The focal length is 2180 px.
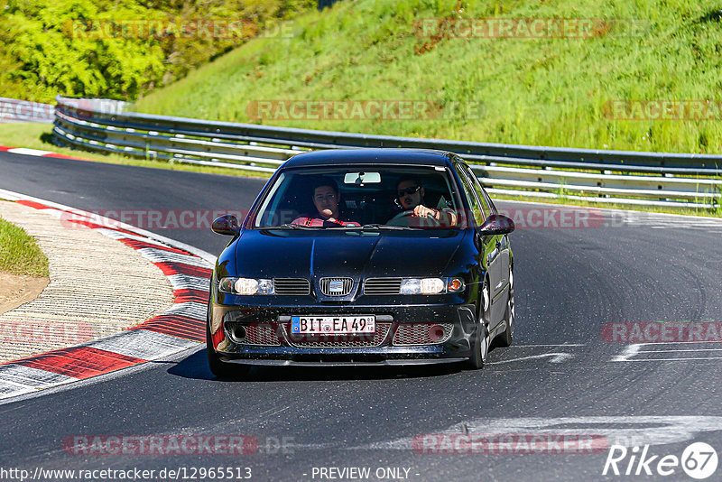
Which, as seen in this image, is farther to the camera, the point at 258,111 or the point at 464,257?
the point at 258,111

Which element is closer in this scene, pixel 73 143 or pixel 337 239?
pixel 337 239

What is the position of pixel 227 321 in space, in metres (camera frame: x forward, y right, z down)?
(14.14, -0.86, 0.52)

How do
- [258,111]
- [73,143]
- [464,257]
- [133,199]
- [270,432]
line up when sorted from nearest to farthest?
[270,432]
[464,257]
[133,199]
[73,143]
[258,111]

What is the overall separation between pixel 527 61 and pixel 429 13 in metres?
11.9

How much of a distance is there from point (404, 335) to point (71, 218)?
702 inches

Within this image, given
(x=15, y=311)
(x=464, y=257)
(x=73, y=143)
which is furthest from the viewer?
(x=73, y=143)

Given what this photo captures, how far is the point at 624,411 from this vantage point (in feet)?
39.8

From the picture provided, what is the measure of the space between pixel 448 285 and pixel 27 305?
658 cm

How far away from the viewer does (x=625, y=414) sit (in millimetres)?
11953

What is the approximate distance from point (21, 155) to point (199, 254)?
24344 mm

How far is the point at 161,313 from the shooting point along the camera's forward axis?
63.9 ft

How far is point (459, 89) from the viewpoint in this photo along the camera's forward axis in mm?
67375

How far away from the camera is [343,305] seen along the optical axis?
13.7m

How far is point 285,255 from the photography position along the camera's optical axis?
14.4 meters

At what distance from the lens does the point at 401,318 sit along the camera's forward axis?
13.7 metres

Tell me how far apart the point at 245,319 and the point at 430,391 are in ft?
4.34

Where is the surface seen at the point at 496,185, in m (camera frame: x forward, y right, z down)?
(42.16, 2.62, -1.07)

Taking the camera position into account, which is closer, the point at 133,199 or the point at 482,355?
the point at 482,355

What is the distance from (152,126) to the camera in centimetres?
5231

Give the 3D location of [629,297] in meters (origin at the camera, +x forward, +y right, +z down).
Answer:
(20.98, 2.58, 0.54)

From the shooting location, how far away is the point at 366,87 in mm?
72562

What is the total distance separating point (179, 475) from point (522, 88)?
54.8m
